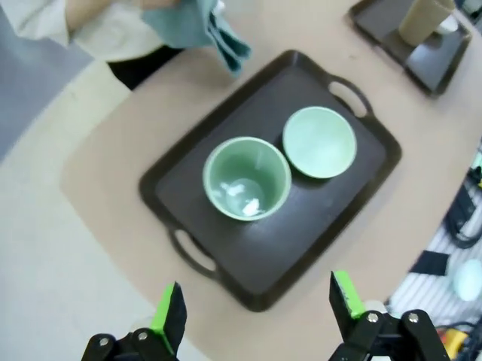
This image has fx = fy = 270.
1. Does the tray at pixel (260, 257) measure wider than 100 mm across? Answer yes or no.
yes
